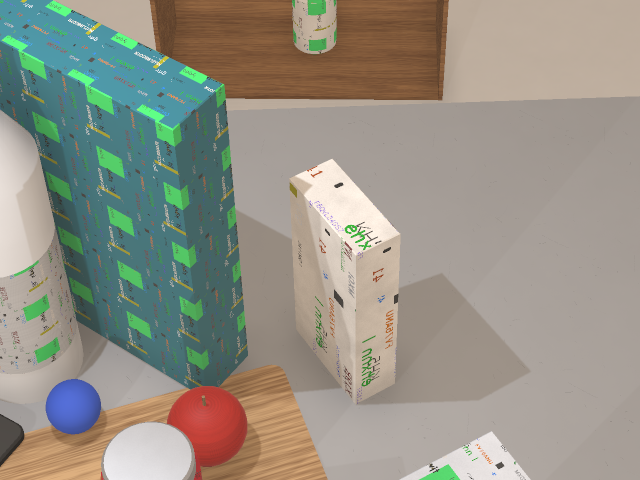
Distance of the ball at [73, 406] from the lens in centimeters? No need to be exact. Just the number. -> 112
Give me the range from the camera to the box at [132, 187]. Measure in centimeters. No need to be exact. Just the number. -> 102
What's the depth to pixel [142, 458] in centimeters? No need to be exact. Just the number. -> 97
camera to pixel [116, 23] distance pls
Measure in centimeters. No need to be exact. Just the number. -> 293
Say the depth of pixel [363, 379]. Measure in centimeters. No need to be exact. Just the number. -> 114
